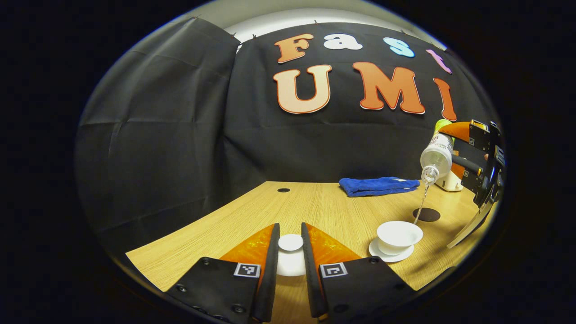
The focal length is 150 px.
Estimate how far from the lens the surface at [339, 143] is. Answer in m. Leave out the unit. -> 0.665
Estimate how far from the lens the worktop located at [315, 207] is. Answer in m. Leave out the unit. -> 0.454
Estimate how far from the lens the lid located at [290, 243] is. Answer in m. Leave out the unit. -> 0.104
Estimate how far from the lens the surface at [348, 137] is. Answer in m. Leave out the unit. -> 0.645
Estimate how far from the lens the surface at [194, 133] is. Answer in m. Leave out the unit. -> 0.518
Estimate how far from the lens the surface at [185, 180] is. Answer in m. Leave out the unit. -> 0.464
